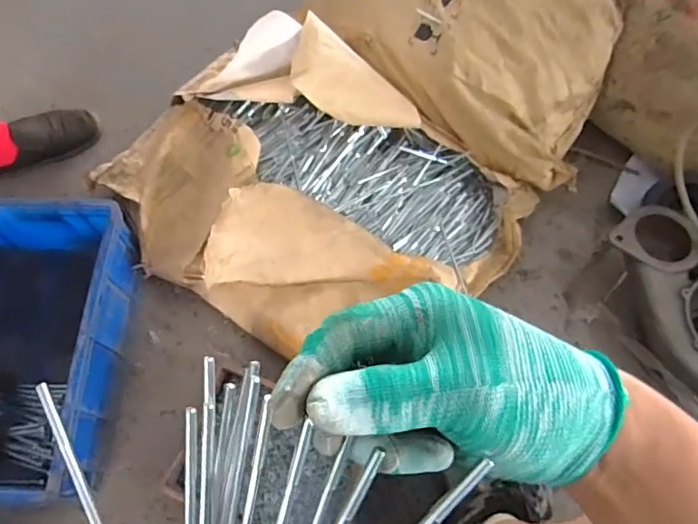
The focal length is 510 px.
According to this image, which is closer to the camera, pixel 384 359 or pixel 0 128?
pixel 384 359

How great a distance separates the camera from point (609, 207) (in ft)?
3.019

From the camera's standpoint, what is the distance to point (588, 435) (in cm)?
23.0

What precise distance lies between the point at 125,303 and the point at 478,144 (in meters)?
0.625

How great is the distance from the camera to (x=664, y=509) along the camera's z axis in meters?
0.232

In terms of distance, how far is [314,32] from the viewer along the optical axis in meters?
0.782

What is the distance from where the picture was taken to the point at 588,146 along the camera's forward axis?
947mm

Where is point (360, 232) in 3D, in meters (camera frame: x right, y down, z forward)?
(0.016, -0.044, 0.752)

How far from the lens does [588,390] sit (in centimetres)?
22.6

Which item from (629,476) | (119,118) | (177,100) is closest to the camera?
(629,476)

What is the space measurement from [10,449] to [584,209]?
96.6 cm

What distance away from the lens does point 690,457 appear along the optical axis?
0.232 metres

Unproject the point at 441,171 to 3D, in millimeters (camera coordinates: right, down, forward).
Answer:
(160, -158, 894)

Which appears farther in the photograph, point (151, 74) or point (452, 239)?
point (151, 74)

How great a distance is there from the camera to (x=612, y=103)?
0.879m

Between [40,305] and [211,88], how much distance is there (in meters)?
0.465

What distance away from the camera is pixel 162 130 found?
864 millimetres

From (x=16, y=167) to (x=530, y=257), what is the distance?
916 millimetres

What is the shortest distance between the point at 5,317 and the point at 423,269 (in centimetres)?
67.5

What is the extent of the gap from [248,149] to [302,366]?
0.673m

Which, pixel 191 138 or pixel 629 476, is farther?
pixel 191 138

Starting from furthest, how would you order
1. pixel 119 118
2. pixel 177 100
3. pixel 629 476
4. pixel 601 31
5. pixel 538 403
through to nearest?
1. pixel 119 118
2. pixel 177 100
3. pixel 601 31
4. pixel 629 476
5. pixel 538 403

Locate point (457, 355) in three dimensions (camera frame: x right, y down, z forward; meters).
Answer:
(0.045, 0.039, 0.221)
